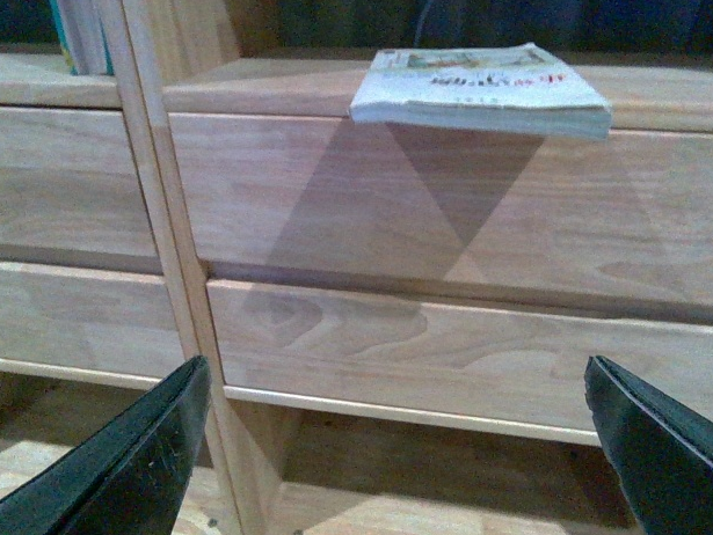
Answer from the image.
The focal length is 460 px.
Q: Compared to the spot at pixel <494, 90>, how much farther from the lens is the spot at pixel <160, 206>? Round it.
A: 11cm
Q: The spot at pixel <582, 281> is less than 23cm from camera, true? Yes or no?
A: no
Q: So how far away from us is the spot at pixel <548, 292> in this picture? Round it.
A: 38cm
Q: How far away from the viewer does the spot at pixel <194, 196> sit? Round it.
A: 39cm
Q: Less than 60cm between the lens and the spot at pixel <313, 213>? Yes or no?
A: yes
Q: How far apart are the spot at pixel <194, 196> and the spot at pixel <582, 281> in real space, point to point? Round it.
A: 32cm
